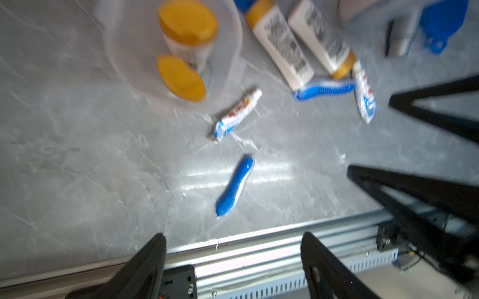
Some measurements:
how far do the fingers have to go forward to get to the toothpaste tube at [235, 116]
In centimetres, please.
17.1 cm
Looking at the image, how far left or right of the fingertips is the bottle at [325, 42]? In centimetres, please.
12.9 cm to the right
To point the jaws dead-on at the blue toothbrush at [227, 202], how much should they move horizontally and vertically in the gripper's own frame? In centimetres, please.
1.1 cm to the left; 11.0 cm down
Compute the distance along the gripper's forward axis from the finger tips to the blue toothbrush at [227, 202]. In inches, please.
5.6 in
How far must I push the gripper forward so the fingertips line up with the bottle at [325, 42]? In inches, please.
8.3 in
